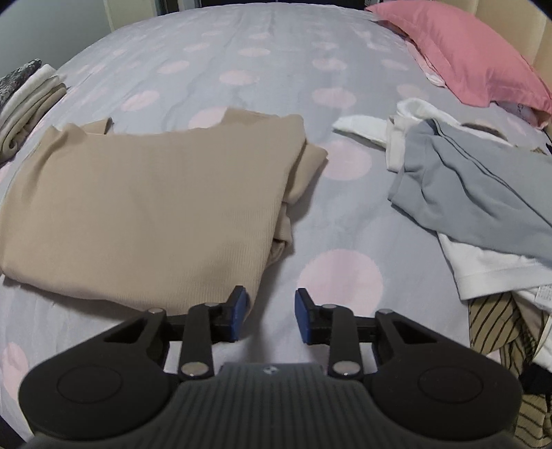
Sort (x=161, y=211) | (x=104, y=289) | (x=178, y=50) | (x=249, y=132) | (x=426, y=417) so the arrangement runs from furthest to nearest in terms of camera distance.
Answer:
(x=178, y=50)
(x=249, y=132)
(x=161, y=211)
(x=104, y=289)
(x=426, y=417)

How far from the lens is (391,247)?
0.219 meters

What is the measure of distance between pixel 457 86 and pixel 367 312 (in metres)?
0.595

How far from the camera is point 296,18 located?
0.722 metres

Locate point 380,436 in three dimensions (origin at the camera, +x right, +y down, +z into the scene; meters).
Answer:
(0.020, 0.038, 0.033)

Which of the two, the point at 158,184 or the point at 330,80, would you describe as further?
the point at 330,80

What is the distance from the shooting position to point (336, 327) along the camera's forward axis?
80 millimetres

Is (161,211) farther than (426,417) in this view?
Yes

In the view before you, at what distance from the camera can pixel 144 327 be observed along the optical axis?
8.0 centimetres

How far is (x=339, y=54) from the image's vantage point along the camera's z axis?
0.483 metres

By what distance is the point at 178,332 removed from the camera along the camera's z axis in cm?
8.9

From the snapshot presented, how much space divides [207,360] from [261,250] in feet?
0.425

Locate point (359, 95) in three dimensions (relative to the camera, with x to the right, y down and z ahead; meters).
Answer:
(0.145, -0.225, 0.368)

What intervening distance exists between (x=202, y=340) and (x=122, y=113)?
43.5cm

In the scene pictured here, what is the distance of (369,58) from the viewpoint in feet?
1.584

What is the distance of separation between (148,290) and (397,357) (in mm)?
163

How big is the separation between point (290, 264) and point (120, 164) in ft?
0.720

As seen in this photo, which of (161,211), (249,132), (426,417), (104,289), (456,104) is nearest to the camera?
(426,417)

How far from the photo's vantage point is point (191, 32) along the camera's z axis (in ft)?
2.083

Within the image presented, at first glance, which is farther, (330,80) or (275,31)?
(275,31)

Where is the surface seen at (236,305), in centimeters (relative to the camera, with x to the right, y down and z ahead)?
(-1.5, 3.2, 10.8)

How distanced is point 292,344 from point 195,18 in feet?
4.096

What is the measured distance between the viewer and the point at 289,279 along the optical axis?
0.673 feet
